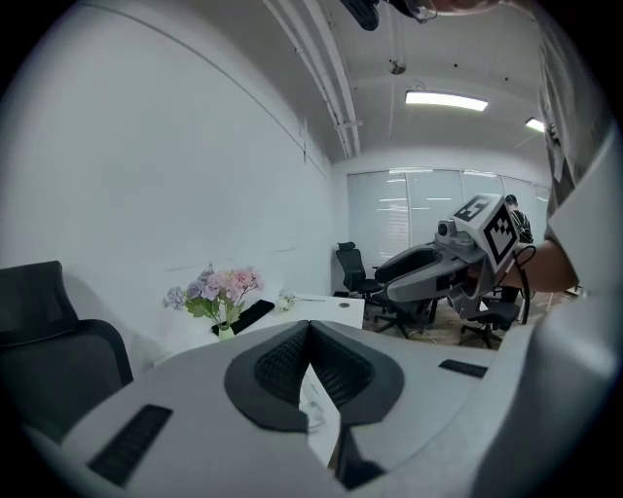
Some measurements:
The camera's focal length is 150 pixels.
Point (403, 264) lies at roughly 20.7 cm from the camera.
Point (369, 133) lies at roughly 233.1 cm from the camera.
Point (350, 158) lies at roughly 255.4 cm from the camera.
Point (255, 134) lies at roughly 78.6 cm from the camera.
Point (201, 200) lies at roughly 52.3 cm from the camera.
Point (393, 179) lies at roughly 235.0 cm from the camera.
